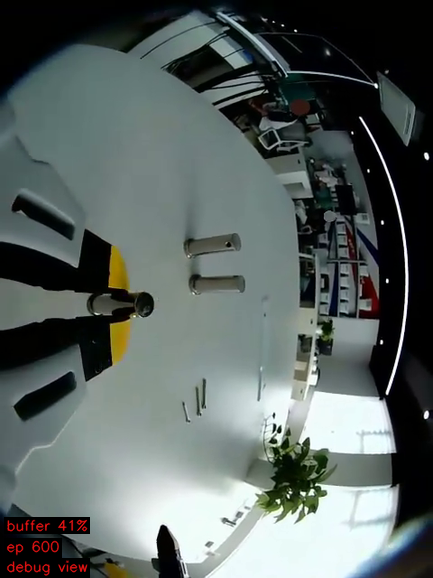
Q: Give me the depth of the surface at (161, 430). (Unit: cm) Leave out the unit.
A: 19.5
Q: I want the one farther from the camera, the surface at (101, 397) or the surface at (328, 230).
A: surface at (328, 230)
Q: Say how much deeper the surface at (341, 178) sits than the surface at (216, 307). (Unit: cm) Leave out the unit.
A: 300.6
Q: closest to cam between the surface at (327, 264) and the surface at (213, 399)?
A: surface at (213, 399)
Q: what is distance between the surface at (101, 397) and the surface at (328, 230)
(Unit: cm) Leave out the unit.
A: 566.2
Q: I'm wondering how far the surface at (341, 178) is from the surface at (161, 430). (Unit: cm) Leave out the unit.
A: 565.1
